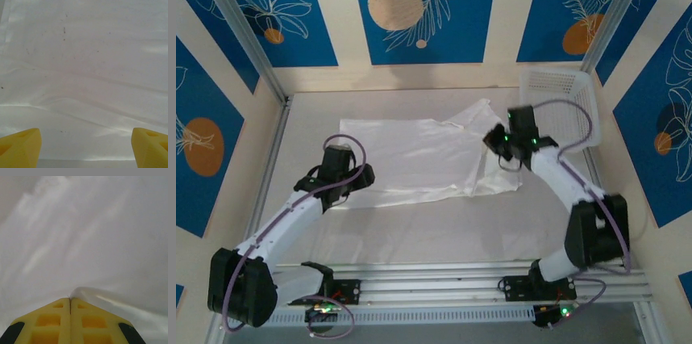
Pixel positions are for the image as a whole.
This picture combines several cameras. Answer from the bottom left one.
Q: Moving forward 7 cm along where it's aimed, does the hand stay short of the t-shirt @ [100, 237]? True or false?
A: True.
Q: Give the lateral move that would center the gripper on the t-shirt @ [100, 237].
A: Right: 46 mm.
